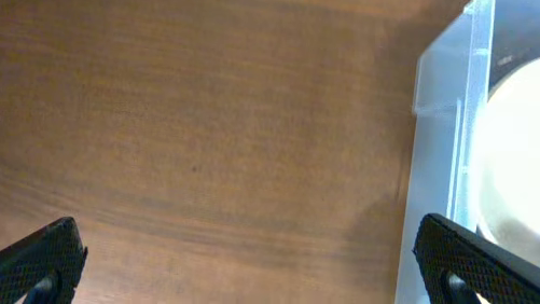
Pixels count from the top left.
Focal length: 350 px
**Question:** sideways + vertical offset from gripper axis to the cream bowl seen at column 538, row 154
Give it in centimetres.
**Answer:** In the end effector's frame, pointing the fingers straight at the cream bowl seen at column 538, row 154 calls for a shift of 27.0 cm to the right and 10.9 cm down.

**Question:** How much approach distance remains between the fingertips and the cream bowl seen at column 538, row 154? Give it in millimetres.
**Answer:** Around 206 mm to go.

